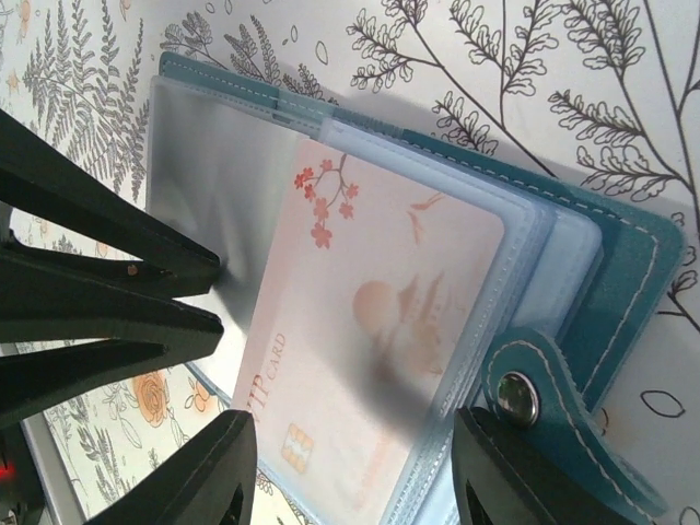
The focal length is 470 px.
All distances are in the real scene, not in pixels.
Straight-line distance, the spot at x=197, y=444 to the spot at x=405, y=102: eight centimetres.
Of the spot at x=223, y=350 and the spot at x=197, y=444, the one nearer the lens is the spot at x=197, y=444.
The spot at x=489, y=167 and the spot at x=81, y=353 differ in depth, and the closer of them is the spot at x=489, y=167.
The spot at x=404, y=62 has a depth from the camera of eleven centimetres.
The estimated depth of the spot at x=464, y=282 from the camera is nine centimetres.
The Euclidean distance from the spot at x=223, y=350 to the spot at x=81, y=353 measures four centimetres.
Judging by eye, the spot at x=405, y=102 is eleven centimetres from the camera.
Taking depth into account, the spot at x=489, y=167 and the spot at x=404, y=62 are three centimetres apart.
